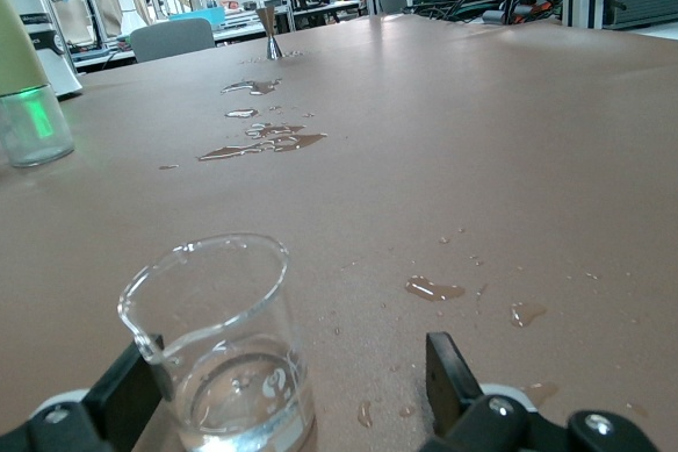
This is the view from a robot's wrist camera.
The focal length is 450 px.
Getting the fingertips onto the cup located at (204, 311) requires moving 30 mm left, 15 mm up and 11 mm back.
